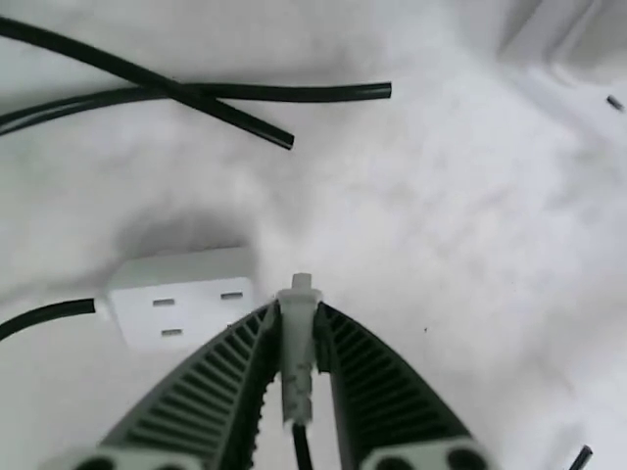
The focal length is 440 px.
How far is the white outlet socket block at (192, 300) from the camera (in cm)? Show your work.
True span: about 5.0 cm
Edge pixels: (111, 311), (256, 292)
Span in the image = sqrt((256 - 111)^2 + (311 - 292)^2) = 146 px
Depth = focal length * true span / span in the image = 440 * 5.0 / 146 = 15.1 cm
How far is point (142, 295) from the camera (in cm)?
14.7
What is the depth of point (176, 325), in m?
0.153
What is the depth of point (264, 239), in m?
0.163
